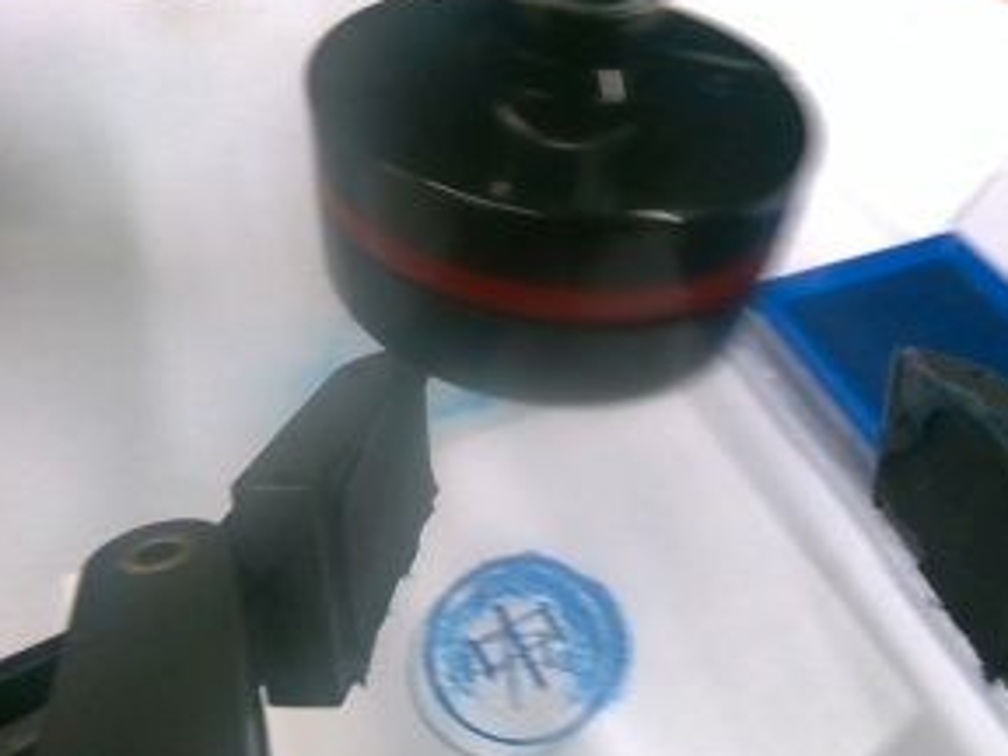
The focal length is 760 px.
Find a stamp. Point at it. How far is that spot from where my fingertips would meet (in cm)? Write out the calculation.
Where the fingertips would meet: pixel (653, 421), depth ≈ 11.2 cm
Stamp: pixel (526, 638), depth ≈ 16.1 cm
Ahead = object depth - fingertip depth = 16.1 - 11.2 = 4.9 cm
Right of the fingertips ≈ -2.3 cm
Down from the fingertips ≈ 4.9 cm
Distance = √(ahead² + right² + down²) = √(4.9² + (-2.3)² + 4.9²) = 7.3 cm
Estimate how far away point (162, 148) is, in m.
0.25
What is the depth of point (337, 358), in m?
0.20
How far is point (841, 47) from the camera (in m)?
0.36
